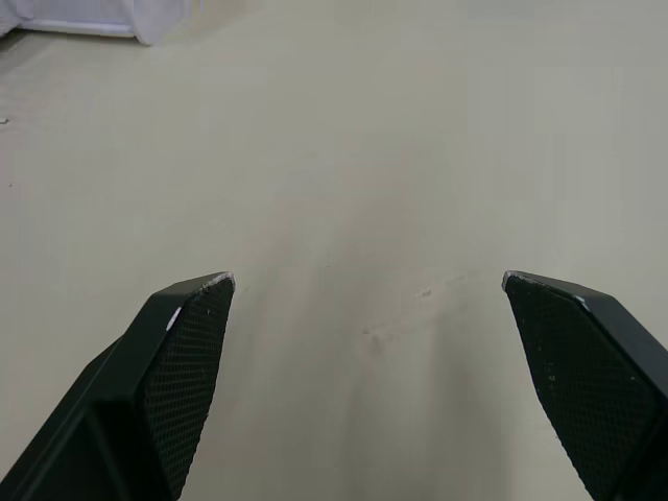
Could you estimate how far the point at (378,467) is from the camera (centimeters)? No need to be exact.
12 centimeters

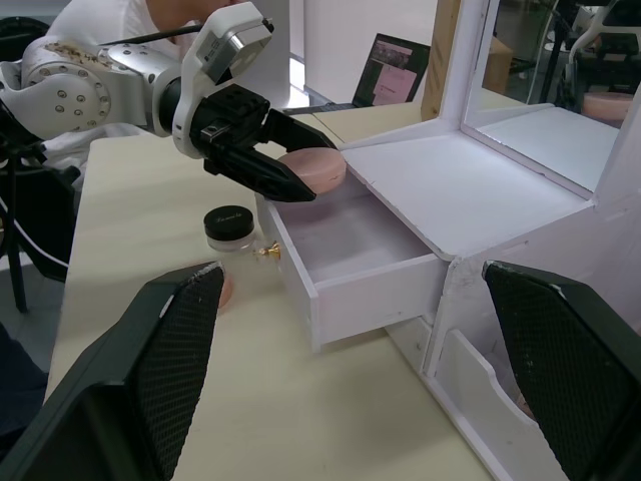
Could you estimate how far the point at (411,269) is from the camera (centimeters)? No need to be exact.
23 centimeters

